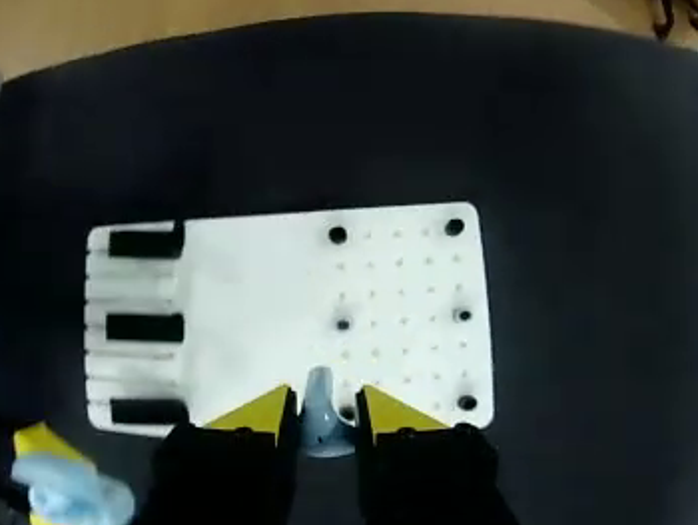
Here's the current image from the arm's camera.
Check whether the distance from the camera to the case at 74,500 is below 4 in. No.
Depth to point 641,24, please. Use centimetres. About 116.5 cm from the camera.
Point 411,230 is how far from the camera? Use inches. Approximately 11.5 in.
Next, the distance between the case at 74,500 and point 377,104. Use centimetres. ~32.4 cm
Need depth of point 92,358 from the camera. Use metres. Point 92,358 sits about 0.275 m away.
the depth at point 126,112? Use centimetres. About 31.8 cm.
